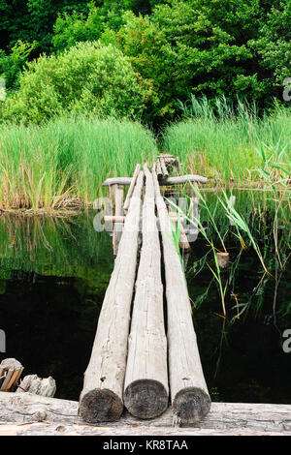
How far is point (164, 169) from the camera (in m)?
8.246
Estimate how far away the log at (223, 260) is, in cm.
475.6
